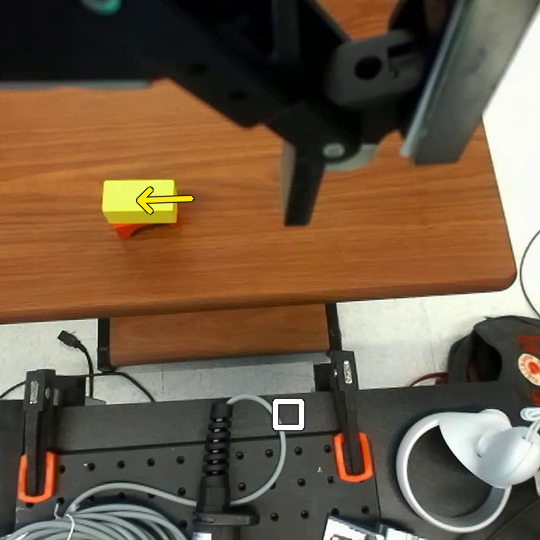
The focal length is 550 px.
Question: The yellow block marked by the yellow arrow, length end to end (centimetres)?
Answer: 6.2cm.

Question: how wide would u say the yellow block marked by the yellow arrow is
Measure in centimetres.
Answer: 3.8cm.

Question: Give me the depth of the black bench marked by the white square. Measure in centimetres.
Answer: 50.2cm.

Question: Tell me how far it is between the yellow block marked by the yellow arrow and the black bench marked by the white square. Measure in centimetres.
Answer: 23.4cm.

